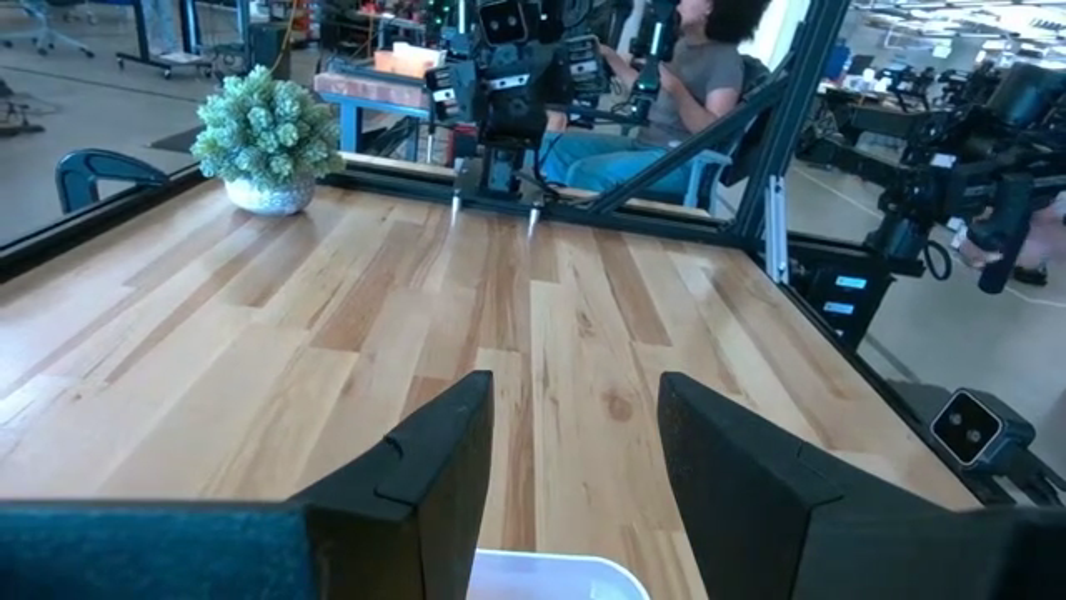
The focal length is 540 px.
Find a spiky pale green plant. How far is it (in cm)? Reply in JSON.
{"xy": [264, 144], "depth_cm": 53.5}
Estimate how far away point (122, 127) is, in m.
3.817
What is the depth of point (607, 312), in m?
0.543
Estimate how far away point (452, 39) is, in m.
0.535
